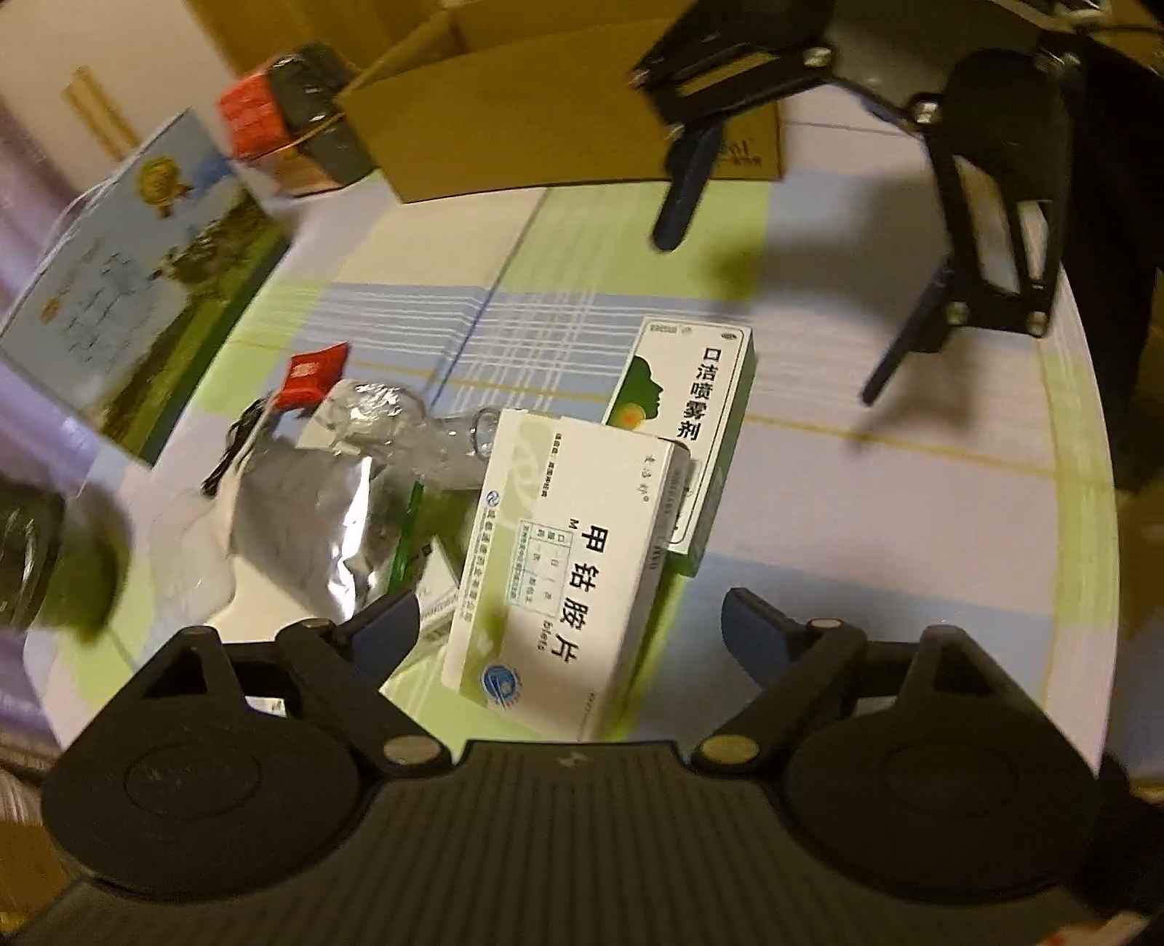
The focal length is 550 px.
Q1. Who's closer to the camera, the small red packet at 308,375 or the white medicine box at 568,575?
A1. the white medicine box

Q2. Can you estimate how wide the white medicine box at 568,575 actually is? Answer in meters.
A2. 0.075 meters

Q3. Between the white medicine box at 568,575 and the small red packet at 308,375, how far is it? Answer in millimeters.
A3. 253 millimeters

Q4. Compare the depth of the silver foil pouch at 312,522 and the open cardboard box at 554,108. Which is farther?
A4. the open cardboard box

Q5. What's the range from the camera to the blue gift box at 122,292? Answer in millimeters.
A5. 326 millimeters

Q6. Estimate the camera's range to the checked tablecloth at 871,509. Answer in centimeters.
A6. 21.5 centimeters

